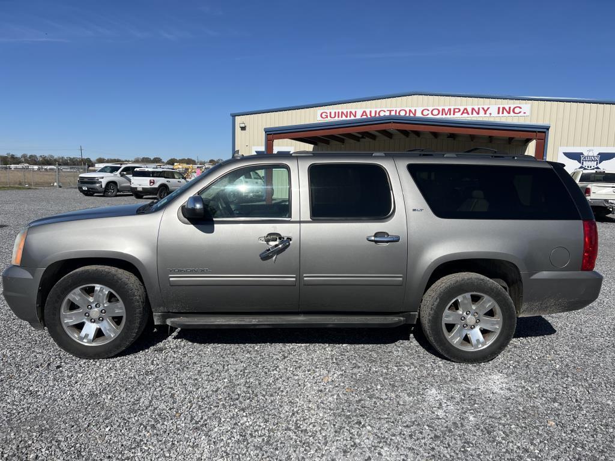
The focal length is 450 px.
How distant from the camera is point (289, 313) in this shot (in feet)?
13.1

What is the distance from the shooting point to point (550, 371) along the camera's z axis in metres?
3.83

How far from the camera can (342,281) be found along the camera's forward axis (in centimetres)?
383

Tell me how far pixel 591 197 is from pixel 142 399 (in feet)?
53.5

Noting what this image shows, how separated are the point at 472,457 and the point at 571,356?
2045 millimetres

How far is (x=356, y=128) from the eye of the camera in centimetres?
1587

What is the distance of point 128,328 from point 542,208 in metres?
3.73

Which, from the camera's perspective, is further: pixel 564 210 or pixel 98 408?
pixel 564 210

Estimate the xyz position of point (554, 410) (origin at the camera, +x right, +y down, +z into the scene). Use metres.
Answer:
(1.75, 1.28, 3.21)

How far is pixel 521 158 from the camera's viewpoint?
4.18 m

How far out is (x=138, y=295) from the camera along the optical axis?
3.81 metres

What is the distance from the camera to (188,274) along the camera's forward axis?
12.5 ft

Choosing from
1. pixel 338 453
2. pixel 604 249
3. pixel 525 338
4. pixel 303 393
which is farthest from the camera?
pixel 604 249

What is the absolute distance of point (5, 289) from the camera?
152 inches

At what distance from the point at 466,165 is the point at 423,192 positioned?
19.9 inches

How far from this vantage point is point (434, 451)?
275 cm

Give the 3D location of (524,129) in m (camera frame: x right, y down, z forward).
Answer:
(6.87, -3.20, 14.31)

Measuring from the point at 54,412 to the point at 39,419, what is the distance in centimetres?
10

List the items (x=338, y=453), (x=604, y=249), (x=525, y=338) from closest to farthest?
(x=338, y=453)
(x=525, y=338)
(x=604, y=249)

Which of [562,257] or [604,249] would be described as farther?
[604,249]

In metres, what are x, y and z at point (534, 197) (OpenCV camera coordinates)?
(2.02, -0.30, 4.03)

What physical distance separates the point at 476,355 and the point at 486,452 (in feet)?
4.12
